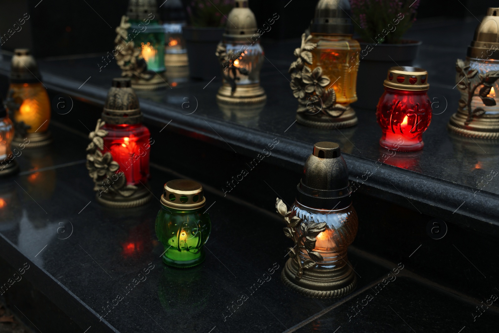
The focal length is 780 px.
- how far is it the clear glass grave lantern at pixel column 320, row 227 to the green glass jar at pixel column 182, row 223
A rough figure will do.
- Around 19 cm.
- Please tell me the depth of the green glass jar at pixel column 182, row 223 as seen from the camera. A rough figure will do.
- About 106 cm from the camera.
- Out of the plant pot at pixel column 380, row 68 and the metal lantern lid at pixel column 325, row 179, which is closer in?
- The metal lantern lid is closer.
- 57 cm: is the clear glass grave lantern at pixel column 320, row 227 farther than that from the camera? Write 1 for yes and 0 for no.
- 1
- how far away is the red grave lantern at pixel column 404, row 109 from the camera in this shot
A rough figure will do.
- Around 111 cm.
- So how far is the metal leaf ornament at pixel column 312, row 83 from the plant pot at pixel column 380, row 68? A rough figure will do.
- Approximately 18 cm.
- I'm wondering how far the red grave lantern at pixel column 404, row 109 is from the metal lantern lid at pixel column 325, row 179. A rough figure will do.
- About 21 cm apart.
